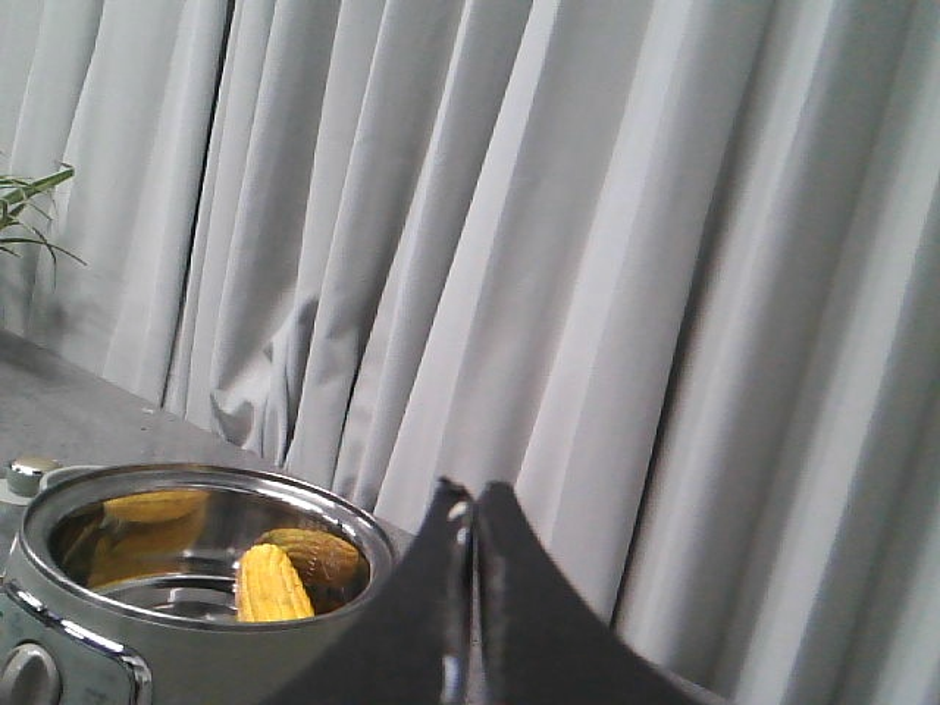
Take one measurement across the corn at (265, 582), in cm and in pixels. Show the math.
True size: about 4.5 cm
Opposite edges: (236, 584), (299, 580)
Size in the image = sqrt((299 - 236)^2 + (584 - 580)^2) = 63 px
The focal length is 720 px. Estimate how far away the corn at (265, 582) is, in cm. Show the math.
Distance = focal length * true size / size in the image = 720 * 4.5 / 63 = 51.4 cm
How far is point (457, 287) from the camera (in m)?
0.858
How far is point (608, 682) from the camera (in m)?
0.064
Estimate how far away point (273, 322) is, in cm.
108.3
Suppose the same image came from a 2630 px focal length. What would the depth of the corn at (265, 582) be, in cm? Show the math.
Distance = focal length * true size / size in the image = 2630 * 4.5 / 63 = 187.9 cm
